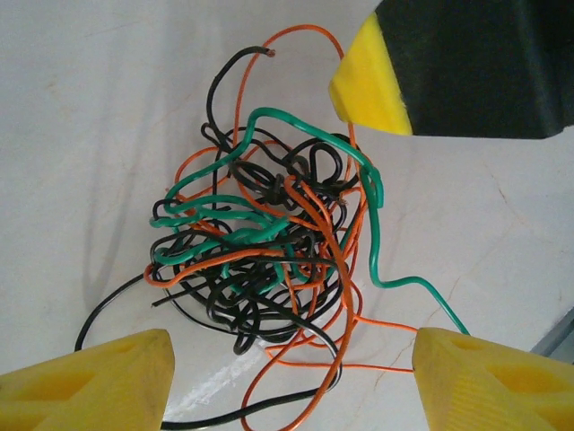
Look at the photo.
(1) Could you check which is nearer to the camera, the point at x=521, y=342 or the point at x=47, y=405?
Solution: point at x=47, y=405
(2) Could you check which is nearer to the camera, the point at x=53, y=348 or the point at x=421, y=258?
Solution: point at x=53, y=348
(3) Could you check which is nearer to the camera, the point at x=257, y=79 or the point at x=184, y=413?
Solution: point at x=184, y=413
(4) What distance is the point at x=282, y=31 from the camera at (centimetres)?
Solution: 20.0
